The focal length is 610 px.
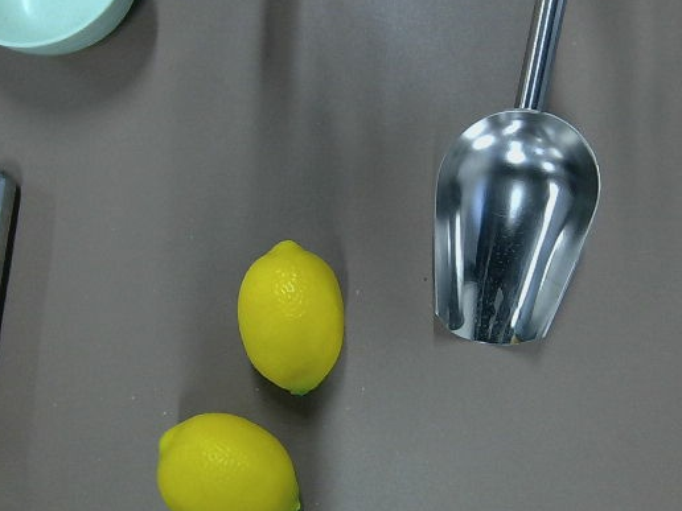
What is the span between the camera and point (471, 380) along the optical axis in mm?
400

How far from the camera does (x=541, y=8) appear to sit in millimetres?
363

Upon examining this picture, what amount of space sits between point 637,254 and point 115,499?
38.1cm

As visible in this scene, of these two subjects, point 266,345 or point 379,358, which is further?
point 379,358

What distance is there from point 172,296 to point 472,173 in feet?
0.712

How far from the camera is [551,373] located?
39.6 centimetres

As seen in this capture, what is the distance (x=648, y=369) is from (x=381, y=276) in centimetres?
18.0

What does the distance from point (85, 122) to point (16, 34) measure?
0.072 m

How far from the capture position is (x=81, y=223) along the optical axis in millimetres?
431

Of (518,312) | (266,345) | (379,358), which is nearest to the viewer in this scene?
(266,345)

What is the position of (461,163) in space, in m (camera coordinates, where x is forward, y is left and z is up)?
(0.374, -0.074, 0.057)

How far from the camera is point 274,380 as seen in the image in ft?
1.193

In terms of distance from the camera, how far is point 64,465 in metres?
0.418

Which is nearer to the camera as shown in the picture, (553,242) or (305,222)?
(553,242)

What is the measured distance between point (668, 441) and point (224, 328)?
29.5 cm

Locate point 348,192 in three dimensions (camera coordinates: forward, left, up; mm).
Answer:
(417, -5, 44)

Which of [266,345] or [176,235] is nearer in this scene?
[266,345]

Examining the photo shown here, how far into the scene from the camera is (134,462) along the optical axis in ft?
1.360

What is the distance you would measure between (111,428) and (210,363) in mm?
80

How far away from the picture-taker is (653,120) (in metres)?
0.403

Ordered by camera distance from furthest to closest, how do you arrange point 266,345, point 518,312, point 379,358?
point 379,358 → point 518,312 → point 266,345

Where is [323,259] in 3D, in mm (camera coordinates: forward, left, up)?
(415, 12, -3)

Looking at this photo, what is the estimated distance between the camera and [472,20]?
16.52 inches
